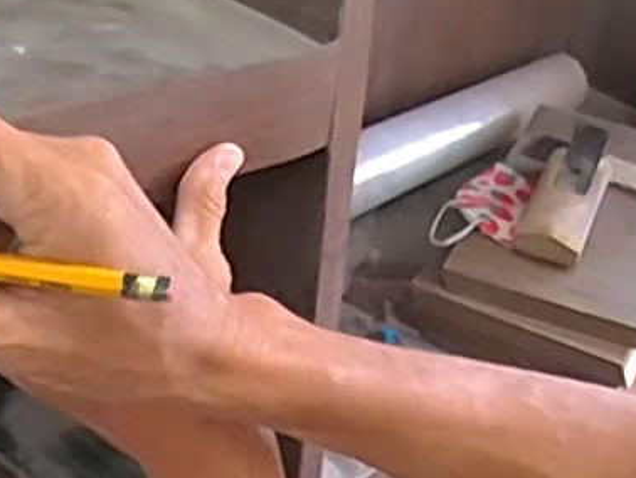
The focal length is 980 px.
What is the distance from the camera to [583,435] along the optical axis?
0.379 metres

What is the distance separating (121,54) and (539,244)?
41.1cm

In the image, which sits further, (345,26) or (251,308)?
(345,26)

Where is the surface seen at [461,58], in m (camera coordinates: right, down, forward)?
(0.157, -0.197, 1.063)

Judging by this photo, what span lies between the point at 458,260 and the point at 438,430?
39.6 cm

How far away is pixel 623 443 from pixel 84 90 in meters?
0.254

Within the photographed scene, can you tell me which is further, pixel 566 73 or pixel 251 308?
pixel 566 73

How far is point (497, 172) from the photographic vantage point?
0.857 m

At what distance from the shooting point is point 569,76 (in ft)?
3.677

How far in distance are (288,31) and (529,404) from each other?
21.1 centimetres

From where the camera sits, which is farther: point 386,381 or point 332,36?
point 332,36

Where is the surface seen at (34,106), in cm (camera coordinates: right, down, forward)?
(-10.4, -4.9, 37.9)

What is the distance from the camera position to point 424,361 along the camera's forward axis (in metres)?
0.376

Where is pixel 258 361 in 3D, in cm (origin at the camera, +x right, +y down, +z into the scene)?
(-2.0, 4.1, 33.8)

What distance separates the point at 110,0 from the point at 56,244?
0.229 metres

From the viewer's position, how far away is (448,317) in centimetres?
75.7

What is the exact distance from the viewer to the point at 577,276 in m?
0.743

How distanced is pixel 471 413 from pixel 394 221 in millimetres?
558

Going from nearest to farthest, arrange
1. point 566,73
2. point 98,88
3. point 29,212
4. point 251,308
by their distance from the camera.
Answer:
1. point 29,212
2. point 251,308
3. point 98,88
4. point 566,73

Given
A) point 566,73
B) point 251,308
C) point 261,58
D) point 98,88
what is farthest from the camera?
point 566,73

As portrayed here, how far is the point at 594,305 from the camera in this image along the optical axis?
721 millimetres

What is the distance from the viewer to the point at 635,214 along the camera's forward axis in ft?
2.774

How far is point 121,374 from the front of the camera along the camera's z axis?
0.316 metres
